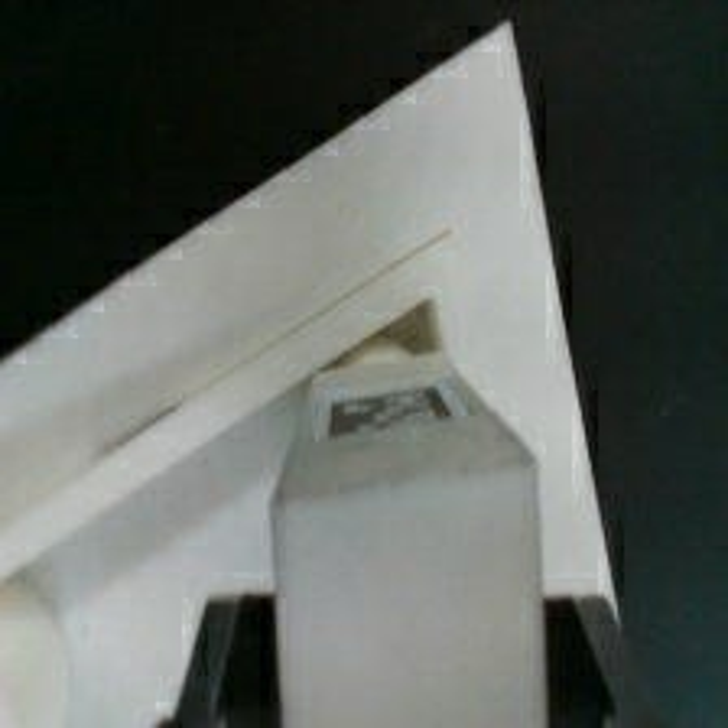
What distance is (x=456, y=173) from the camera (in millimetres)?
115

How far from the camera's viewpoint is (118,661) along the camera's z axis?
16.2 cm

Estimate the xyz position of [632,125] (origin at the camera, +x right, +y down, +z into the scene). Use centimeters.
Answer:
(7.1, -3.6, 14.0)

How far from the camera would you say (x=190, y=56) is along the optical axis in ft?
0.474

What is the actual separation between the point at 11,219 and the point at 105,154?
0.103ft

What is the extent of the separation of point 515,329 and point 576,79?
0.050 m

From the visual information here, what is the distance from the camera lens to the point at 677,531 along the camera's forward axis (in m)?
0.149

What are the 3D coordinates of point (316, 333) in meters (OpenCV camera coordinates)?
(-0.012, -0.003, 0.121)

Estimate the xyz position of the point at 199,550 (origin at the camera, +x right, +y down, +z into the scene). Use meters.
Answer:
(-0.052, 0.033, 0.157)

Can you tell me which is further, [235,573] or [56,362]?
[235,573]

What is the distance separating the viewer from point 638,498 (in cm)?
14.8

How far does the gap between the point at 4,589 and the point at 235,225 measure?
0.094 m

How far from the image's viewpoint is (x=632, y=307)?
0.472 feet

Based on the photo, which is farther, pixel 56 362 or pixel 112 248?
pixel 112 248

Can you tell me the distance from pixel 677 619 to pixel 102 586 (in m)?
0.173

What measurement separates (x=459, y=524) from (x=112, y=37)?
134mm

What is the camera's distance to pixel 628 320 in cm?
14.4

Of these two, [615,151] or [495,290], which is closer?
[495,290]

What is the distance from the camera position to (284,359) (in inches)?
4.80

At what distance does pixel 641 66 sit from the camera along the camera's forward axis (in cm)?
13.8

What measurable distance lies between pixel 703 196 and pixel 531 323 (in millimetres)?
63
